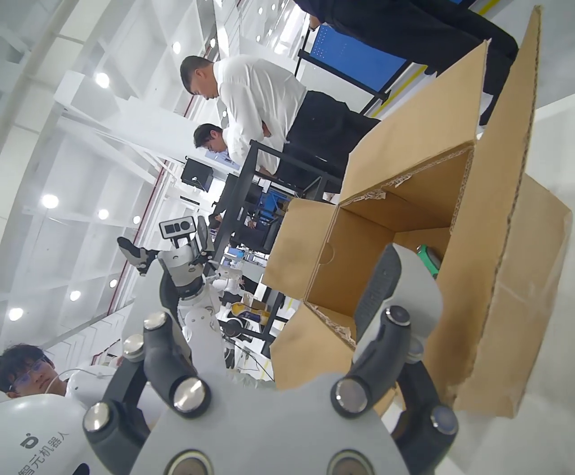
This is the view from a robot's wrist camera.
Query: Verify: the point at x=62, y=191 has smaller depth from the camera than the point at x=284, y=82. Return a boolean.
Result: False
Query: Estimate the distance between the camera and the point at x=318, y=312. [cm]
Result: 38.4 centimeters
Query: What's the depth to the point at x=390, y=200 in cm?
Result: 35.0 centimeters
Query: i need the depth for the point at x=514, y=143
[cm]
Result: 14.9 centimeters
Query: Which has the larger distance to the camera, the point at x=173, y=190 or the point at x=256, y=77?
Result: The point at x=173, y=190
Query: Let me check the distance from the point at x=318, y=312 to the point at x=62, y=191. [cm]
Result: 483.7 centimeters
